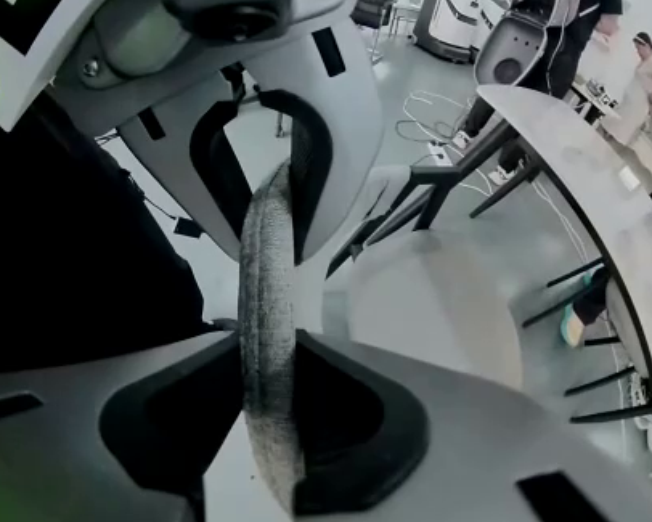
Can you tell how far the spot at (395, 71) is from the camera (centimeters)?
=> 201 centimeters
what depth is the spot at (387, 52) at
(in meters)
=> 2.29 meters
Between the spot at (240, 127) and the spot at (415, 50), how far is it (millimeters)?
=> 2880 millimeters
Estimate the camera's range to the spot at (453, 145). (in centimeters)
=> 150 centimeters
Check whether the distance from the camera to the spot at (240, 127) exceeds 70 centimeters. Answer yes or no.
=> yes
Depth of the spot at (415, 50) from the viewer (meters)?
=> 2.48 meters
